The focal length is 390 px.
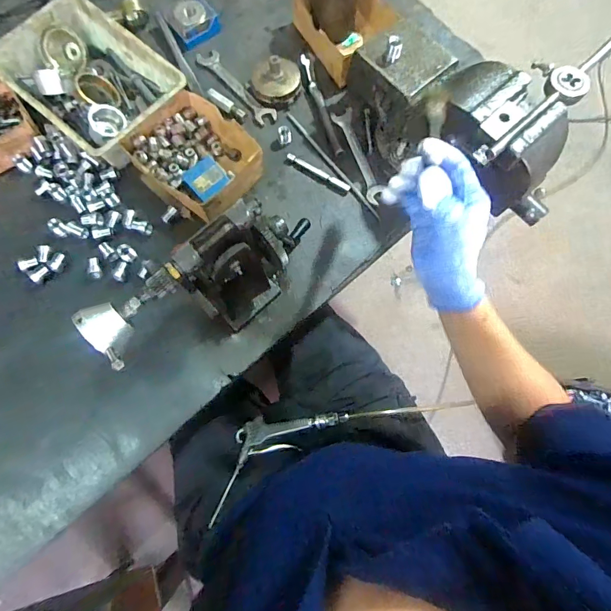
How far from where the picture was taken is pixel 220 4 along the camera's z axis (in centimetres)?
65.2

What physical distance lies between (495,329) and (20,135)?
0.674 metres

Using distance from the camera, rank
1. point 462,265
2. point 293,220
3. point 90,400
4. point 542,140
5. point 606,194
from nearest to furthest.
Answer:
point 462,265
point 542,140
point 90,400
point 293,220
point 606,194

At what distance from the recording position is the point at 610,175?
52.33 inches

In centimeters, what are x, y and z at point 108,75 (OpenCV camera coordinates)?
(-30.6, -35.8, 60.4)

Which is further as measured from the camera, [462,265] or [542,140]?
[542,140]

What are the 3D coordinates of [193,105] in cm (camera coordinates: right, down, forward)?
(-16.4, -29.4, 57.0)

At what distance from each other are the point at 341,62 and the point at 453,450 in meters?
0.962

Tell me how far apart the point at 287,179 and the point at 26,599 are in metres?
1.041

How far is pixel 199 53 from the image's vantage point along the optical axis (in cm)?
64.1

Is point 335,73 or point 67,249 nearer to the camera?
point 67,249

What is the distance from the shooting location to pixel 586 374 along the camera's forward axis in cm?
117.2

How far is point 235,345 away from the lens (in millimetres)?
516

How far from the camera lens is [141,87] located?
1.919 feet

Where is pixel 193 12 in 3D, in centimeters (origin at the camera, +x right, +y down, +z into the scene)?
(-18.5, -48.3, 64.3)

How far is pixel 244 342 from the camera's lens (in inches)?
20.42

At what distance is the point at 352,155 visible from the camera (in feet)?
1.977

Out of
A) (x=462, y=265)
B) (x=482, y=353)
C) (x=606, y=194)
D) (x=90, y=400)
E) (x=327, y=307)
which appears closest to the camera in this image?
(x=462, y=265)

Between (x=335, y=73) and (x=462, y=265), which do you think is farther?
(x=335, y=73)

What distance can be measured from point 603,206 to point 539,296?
1.227 feet

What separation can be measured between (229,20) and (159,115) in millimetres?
243

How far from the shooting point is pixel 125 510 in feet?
3.286

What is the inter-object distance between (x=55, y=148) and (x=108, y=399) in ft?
1.242
